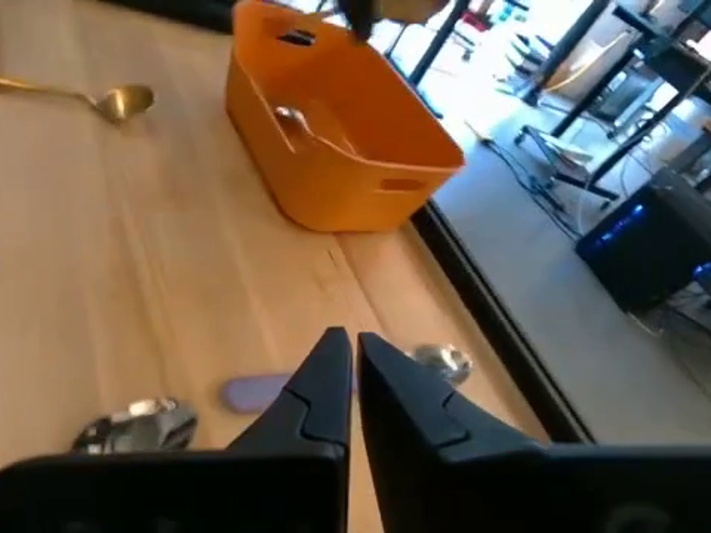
Tell me which of pixel column 54, row 184 and pixel column 682, row 396 is more distant from the lens.
Farther: pixel column 682, row 396

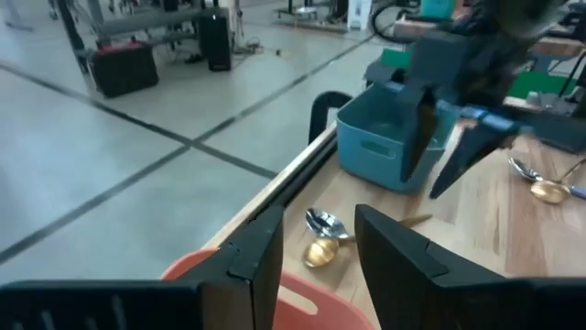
Tell me which of pixel column 53, row 145 and pixel column 175, row 104 is more distant from the lens.
Farther: pixel column 175, row 104

